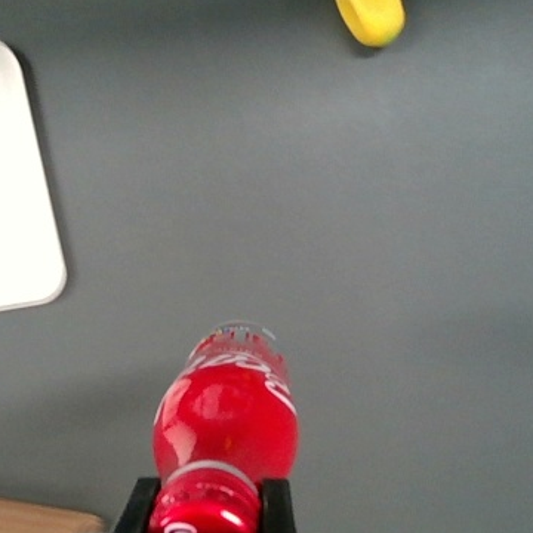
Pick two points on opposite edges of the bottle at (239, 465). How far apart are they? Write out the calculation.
Real span ≈ 4.2 cm
Edge pixels: (154, 458), (289, 470)
Apparent span = √((289 - 154)² + (470 - 458)²) = 136 px
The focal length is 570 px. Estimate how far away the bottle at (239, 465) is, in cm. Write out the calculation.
Depth = focal length · real span / apparent span = 570 · 4.2 / 136 = 17.6 cm
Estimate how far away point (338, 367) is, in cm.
62.2
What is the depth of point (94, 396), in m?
0.623
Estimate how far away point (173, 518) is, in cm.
12.3
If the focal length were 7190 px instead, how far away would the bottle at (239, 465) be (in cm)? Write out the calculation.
Depth = focal length · real span / apparent span = 7190 · 4.2 / 136 = 222.0 cm
